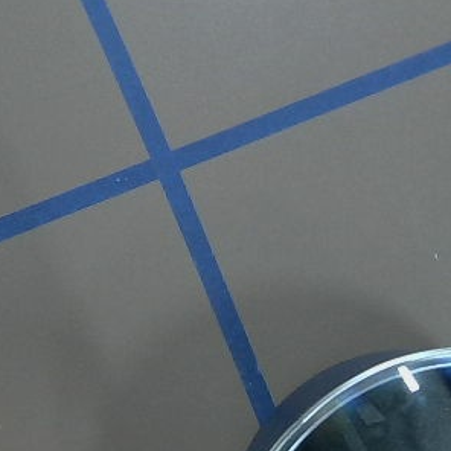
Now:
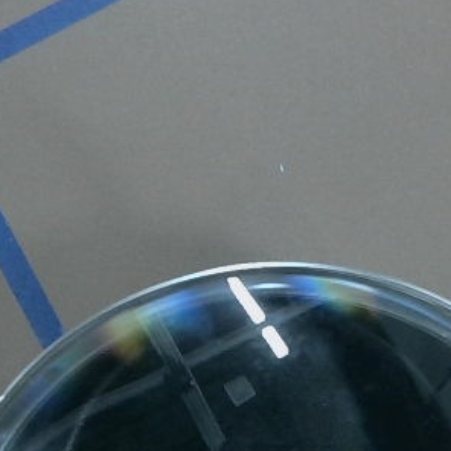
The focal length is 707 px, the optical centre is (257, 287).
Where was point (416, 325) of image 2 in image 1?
out of view
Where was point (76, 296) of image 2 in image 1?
[271, 339]
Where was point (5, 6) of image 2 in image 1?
[237, 109]
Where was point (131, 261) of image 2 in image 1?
[315, 316]
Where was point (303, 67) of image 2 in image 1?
out of view
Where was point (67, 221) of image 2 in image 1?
[269, 280]
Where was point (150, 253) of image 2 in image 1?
[329, 311]
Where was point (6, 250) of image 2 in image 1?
[220, 298]
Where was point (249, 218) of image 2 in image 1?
[407, 291]
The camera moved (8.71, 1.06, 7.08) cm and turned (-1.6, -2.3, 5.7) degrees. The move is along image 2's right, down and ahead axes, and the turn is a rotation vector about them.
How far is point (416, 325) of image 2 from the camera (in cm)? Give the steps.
Match in image 1: out of view, so can't triangulate
Depth by eye ≈ 22.9 cm
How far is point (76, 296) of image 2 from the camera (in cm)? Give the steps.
Match in image 1: (271, 339)
Lens distortion: small
Without the rotation = (271, 339) rotated by (1.6, 2.3, -5.7) degrees = (303, 316)
Shift in x = 303 - 76 = 227 px
Pixels from centre = 303 - 257 = 46 px
Depth = (focal length · move right - pixels from centre · move ahead) / shift = (707 · 8.71 - 46 · 7.08) / 227 = (6157.97 - 325.68) / 227 = 5832.29 / 227 = 25.7 cm
